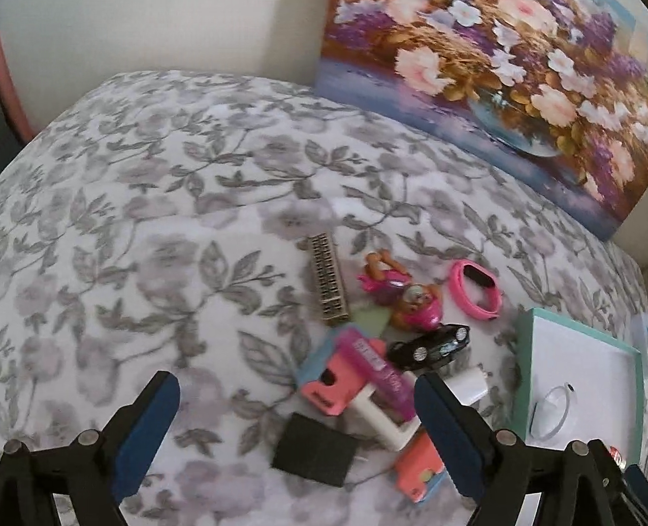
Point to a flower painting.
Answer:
(508, 66)

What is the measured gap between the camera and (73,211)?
0.27 m

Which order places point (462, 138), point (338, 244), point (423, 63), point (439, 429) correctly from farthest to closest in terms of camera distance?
point (462, 138)
point (423, 63)
point (338, 244)
point (439, 429)

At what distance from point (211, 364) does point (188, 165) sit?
0.24 m

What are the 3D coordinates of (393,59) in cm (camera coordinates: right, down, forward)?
(10.6, -29.4, 35.7)

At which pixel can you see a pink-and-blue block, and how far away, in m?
(329, 381), 0.202 m

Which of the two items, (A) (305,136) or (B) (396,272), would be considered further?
(A) (305,136)

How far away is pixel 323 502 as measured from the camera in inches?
6.65

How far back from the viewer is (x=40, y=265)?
228 millimetres

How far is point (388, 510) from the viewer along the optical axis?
16.9cm

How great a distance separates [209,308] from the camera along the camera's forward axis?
0.24 metres

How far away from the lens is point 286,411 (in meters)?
0.20

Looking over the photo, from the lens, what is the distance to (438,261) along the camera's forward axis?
0.29m

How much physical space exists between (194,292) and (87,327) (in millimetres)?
112

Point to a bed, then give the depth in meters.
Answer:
(158,229), 0.269 meters

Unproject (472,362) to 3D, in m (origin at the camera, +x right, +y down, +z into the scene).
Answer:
(0.138, 0.087, 0.242)

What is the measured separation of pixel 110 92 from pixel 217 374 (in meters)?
0.61

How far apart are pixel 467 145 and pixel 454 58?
139 mm

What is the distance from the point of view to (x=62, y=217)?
264 millimetres

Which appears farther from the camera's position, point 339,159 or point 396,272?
point 339,159
